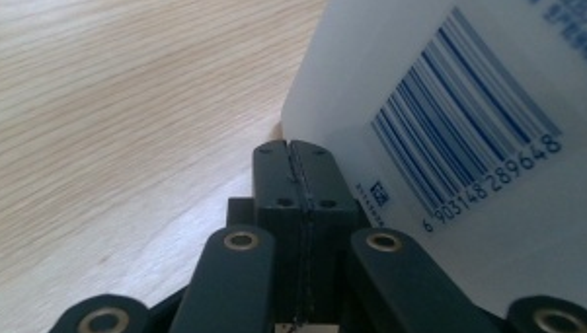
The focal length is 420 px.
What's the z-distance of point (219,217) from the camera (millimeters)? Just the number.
118

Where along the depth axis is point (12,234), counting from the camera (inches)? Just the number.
4.0

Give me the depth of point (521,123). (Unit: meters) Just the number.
0.073

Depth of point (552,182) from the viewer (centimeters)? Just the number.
7.2

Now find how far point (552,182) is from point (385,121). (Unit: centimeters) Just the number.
3.0

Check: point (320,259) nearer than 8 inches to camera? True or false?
True.

